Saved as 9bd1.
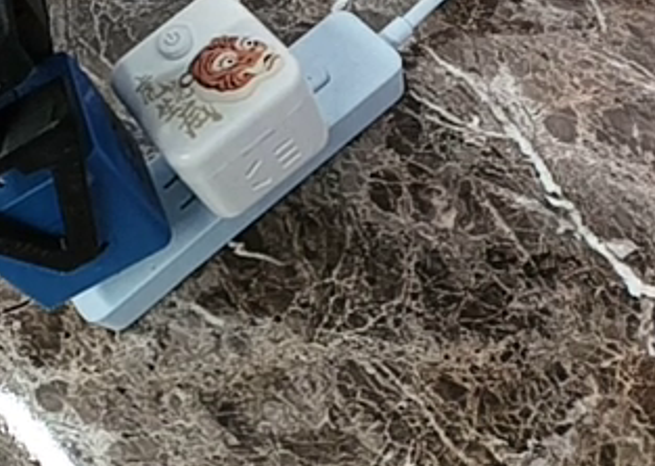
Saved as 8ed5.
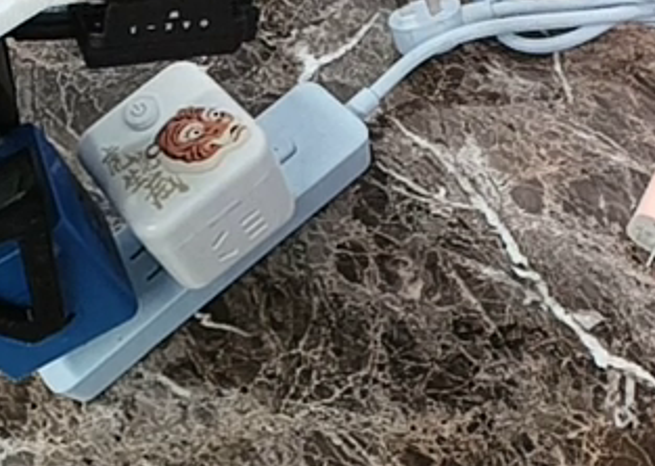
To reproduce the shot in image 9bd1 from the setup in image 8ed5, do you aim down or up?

Down.

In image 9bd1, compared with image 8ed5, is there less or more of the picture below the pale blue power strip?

More.

